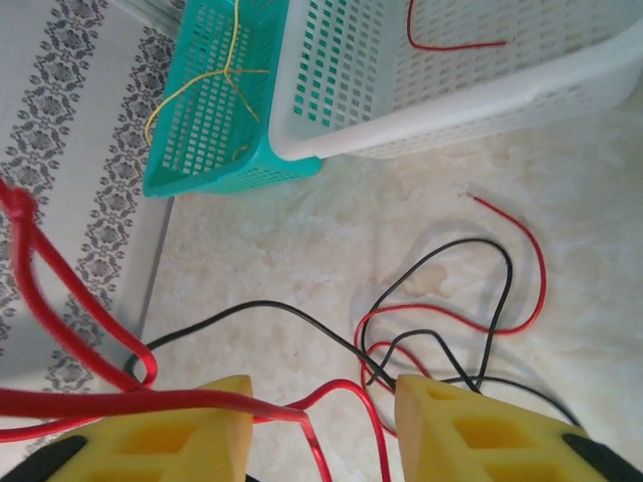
Which would the camera see as farther away: the spot at pixel (274,127) or the spot at pixel (510,121)?
The spot at pixel (274,127)
distance camera the spot at pixel (477,411)
7.1 cm
How far from the camera would you say the spot at pixel (183,266) is?
60.8 cm
between the spot at pixel (408,434) and the spot at pixel (531,203) which is further from camera
The spot at pixel (531,203)
Tell me the distance from the viewpoint to the spot at pixel (471,351).
27.2 cm
